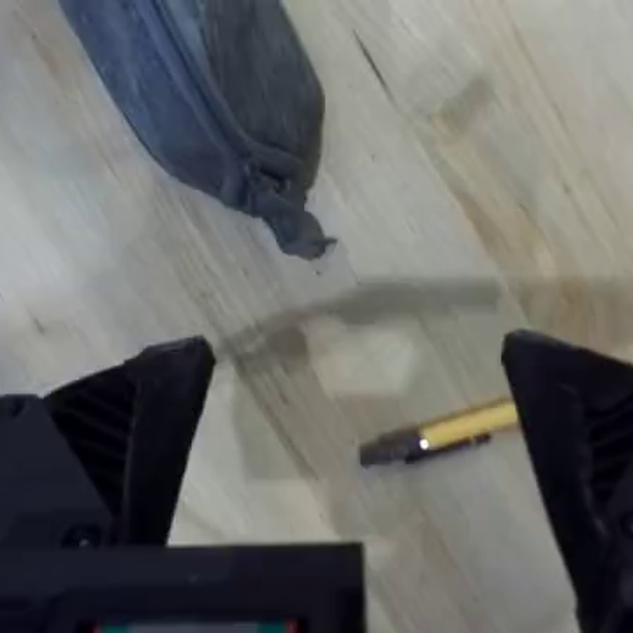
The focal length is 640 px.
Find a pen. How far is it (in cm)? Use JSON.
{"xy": [458, 431], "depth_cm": 30.9}
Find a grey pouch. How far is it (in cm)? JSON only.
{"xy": [199, 60], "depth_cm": 23.3}
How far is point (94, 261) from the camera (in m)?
0.320
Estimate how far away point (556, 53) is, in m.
0.303
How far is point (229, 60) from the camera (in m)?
0.242
